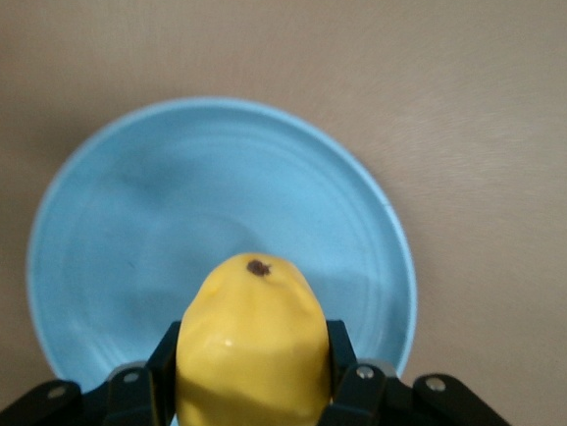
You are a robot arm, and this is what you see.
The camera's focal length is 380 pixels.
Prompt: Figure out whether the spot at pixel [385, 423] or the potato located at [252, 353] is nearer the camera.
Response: the spot at pixel [385, 423]

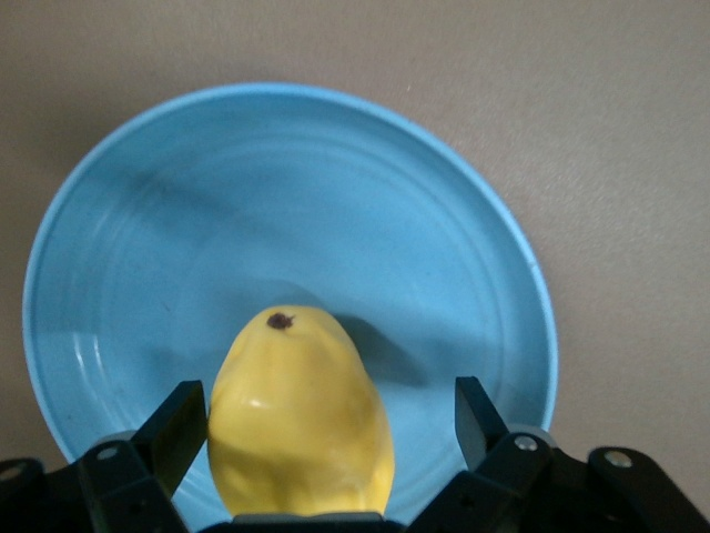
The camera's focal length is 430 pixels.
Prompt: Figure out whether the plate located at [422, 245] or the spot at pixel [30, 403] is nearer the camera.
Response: the plate located at [422, 245]

